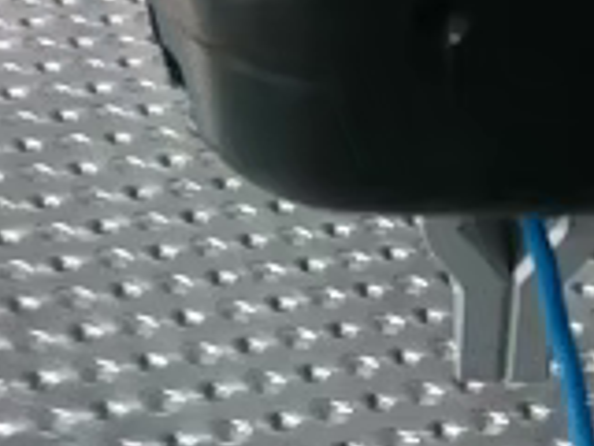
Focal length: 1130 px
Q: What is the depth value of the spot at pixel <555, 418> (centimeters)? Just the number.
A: 31.5
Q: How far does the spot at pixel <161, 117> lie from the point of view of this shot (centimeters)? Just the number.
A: 40.2
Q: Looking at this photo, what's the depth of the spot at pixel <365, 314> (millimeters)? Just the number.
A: 339
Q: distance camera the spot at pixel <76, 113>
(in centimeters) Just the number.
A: 39.7
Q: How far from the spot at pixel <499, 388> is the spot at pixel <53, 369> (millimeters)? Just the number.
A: 124
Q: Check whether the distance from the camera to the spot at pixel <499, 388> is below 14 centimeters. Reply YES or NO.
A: NO
